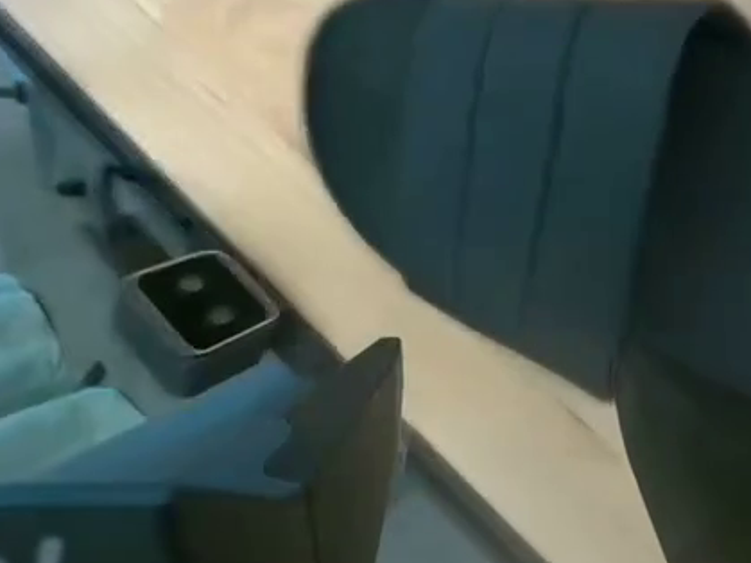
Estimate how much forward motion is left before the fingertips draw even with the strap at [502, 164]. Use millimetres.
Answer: 41
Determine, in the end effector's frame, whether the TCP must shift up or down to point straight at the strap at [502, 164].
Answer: up
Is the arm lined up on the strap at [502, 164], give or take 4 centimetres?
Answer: Yep.
